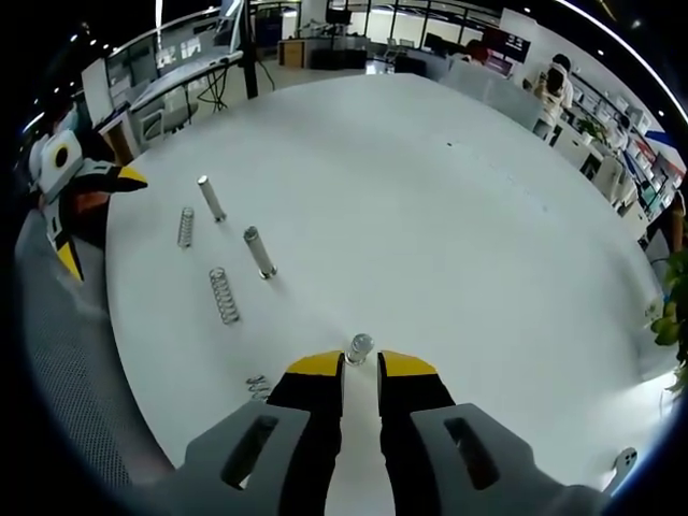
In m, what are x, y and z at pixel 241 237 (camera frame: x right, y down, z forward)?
(-0.116, -0.017, 0.218)

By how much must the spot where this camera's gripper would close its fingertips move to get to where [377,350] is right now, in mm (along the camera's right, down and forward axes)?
(16, 15, 41)

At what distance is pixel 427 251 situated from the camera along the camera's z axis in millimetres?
225

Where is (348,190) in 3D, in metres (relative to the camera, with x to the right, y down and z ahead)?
(-0.005, -0.075, 0.266)

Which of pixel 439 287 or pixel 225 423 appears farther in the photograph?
pixel 439 287

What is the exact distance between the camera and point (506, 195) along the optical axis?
304mm

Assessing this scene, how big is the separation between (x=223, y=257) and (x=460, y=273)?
0.786 feet

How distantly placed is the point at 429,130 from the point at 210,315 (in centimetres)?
47.6

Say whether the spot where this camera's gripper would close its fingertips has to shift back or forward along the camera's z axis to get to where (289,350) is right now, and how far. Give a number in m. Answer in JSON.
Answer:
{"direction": "forward", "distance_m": 0.036}

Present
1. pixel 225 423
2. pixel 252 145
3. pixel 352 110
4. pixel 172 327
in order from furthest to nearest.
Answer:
pixel 352 110 → pixel 252 145 → pixel 172 327 → pixel 225 423

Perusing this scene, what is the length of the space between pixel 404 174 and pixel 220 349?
0.297 m

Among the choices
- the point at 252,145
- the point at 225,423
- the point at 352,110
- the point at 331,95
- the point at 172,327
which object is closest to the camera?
the point at 225,423

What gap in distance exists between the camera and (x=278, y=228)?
22.7cm

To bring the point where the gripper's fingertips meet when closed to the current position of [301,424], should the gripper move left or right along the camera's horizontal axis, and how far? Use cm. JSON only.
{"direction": "left", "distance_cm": 1.9}

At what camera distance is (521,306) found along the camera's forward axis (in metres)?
0.194

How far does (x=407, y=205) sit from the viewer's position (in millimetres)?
260

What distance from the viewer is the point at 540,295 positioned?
203 mm

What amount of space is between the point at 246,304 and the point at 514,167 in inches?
20.75

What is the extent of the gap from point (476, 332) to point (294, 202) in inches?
9.20

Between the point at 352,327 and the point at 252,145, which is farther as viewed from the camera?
the point at 252,145

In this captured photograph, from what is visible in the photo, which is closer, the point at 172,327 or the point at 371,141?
the point at 172,327

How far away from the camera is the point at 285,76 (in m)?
3.178

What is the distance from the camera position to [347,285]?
19.7cm

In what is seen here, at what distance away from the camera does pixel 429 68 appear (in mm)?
3175

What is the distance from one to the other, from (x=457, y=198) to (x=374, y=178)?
0.115m

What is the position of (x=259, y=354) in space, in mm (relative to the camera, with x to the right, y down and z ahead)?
(-74, 80, 157)

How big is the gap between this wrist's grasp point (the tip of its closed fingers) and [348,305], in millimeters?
64
